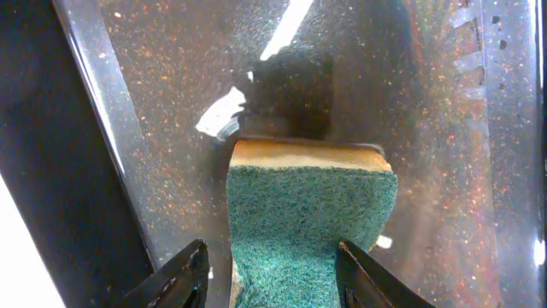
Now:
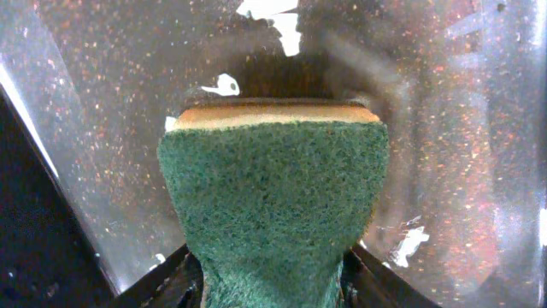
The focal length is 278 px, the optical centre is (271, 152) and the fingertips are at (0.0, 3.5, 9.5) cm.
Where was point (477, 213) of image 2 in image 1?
[478, 251]
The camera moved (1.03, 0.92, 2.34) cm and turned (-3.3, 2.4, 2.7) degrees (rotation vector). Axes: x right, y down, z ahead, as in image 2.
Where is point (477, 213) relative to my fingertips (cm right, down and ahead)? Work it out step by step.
Match in image 1: (478, 251)
Lens distortion: small
Without the rotation = (478, 251) rotated by (3.3, -2.4, -2.7) degrees = (461, 222)
Shift in x = 461 - 477 = -16 px
Pixels from centre = 461 - 271 = 190 px
Depth = (focal length * move right - pixels from centre * move ahead) / shift = (278 * 1.03 - 190 * 2.34) / (-16) = (286.34 - 444.6) / (-16) = -158.26 / (-16) = 9.9 cm
Right of the camera = (x - centre x) * depth / focal length = (477 - 271) * 9.9 / 278 = 7.3 cm
Down from the camera = (y - centre y) * depth / focal length = (213 - 152) * 9.9 / 278 = 2.2 cm
From the fingertips = (right, down, depth) - fingertips = (7.3, 2.2, 9.9) - (0.0, 3.5, 9.5) = (7.3, -1.3, 0.4) cm
If I closed now, would that point be between the fingertips? no
